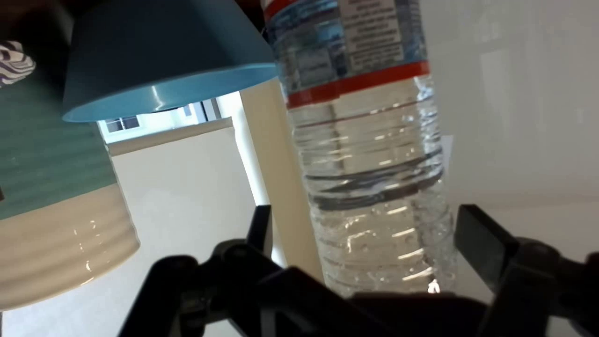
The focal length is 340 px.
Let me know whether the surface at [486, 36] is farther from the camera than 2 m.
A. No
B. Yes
A
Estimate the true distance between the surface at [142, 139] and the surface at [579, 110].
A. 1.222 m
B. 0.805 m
A
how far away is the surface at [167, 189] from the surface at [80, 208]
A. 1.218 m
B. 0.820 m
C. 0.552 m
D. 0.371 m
B
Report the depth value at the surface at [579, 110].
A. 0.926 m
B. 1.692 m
A
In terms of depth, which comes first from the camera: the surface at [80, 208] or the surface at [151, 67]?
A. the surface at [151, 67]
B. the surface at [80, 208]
A
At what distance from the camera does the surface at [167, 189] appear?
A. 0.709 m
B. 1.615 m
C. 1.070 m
C
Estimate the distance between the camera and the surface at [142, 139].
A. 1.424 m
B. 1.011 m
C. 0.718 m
B
